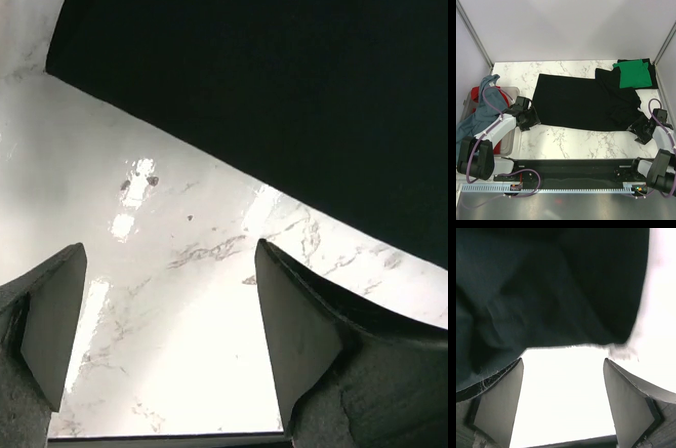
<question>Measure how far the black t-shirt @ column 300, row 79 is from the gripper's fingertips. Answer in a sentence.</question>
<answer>The black t-shirt @ column 300, row 79 lies roughly 9.1cm from the fingertips.</answer>
